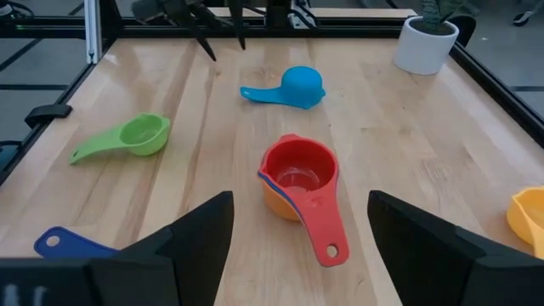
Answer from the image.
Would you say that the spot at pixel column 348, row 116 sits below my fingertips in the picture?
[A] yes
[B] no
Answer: [B]
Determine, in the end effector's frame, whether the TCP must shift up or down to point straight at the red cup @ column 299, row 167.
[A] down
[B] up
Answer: [A]
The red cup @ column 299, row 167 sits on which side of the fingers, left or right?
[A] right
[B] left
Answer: [A]
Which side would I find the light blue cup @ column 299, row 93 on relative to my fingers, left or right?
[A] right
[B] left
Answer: [A]
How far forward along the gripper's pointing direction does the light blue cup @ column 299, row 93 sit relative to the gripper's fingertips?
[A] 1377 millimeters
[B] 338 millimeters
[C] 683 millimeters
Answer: [B]
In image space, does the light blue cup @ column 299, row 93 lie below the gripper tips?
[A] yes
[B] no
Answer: [B]
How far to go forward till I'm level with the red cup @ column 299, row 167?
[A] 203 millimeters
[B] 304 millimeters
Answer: [A]
